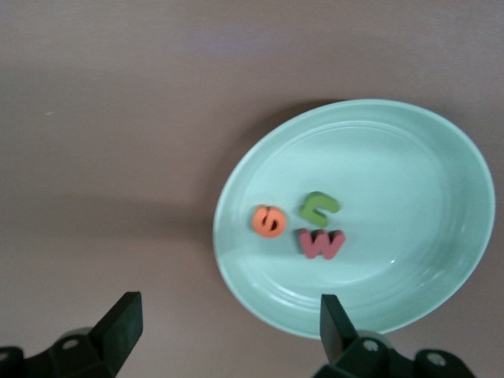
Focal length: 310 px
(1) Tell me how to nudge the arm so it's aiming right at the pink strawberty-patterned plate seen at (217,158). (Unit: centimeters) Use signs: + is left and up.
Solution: No pink strawberty-patterned plate in view
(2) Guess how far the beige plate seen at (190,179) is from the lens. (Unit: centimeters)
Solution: Not in view
